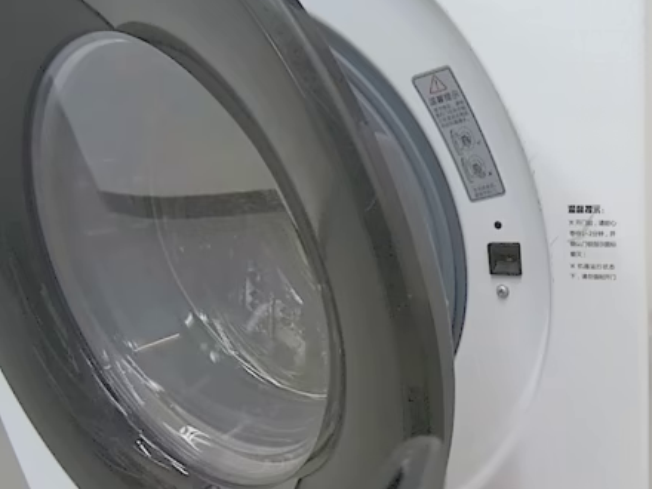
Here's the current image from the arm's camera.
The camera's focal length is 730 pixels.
### What is the distance between the surface at (49, 326) and the surface at (538, 131), measured point to point? Report lengths in inches. Just the number.
16.4

### how far away is the surface at (48, 126) from the surface at (534, 458)
Report lengths in inches. Just the number.
15.9

### Find the depth of the surface at (390, 11). Report lengths in inches. Just the number.
17.7

### Along the viewing direction, how far away is the surface at (49, 326)? Report lengths in inches. Just the number.
25.0

